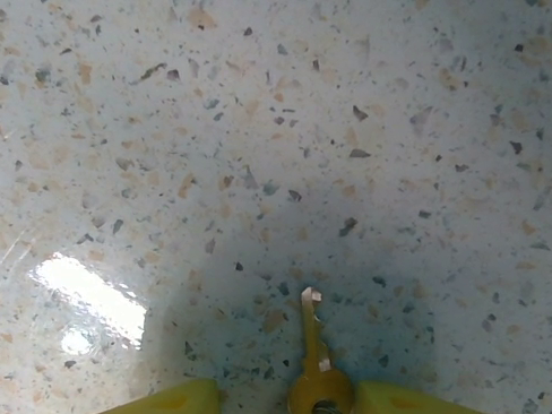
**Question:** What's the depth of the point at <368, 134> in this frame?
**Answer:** 86 mm

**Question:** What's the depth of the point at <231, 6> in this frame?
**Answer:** 85 mm

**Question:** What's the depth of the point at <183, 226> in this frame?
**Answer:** 89 mm

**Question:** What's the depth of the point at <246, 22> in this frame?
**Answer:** 85 mm

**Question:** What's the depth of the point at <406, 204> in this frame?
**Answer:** 87 mm

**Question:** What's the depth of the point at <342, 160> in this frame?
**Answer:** 87 mm

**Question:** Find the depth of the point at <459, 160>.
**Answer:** 86 mm

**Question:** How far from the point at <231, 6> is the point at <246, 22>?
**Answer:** 4 mm

